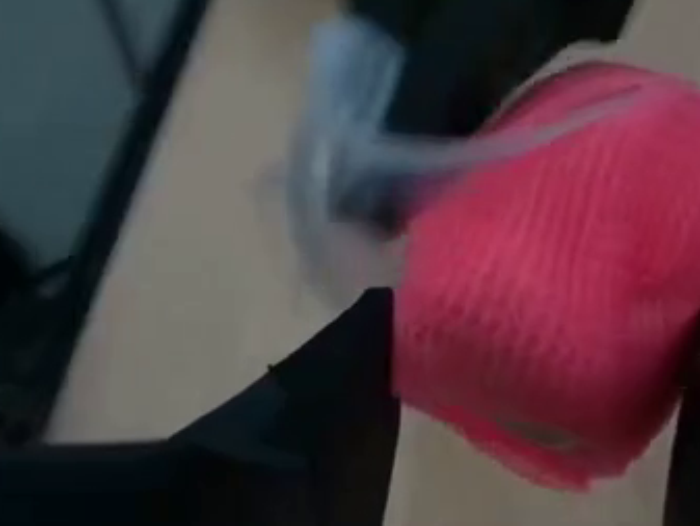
- How far across, left or right, is the fabric at 580,242 from the jaws? (Unit: mm) Tell me briefly.
- Roughly 8 mm right for the fabric at 580,242.
- In the image seen by the wrist camera, must the arm shift upward or downward to aim at the fabric at 580,242? Tell me briefly.
- Up in the wrist-cam view.
- the depth at the fabric at 580,242? (Unit: mm) Tell me briefly.
- Somewhere near 91 mm.
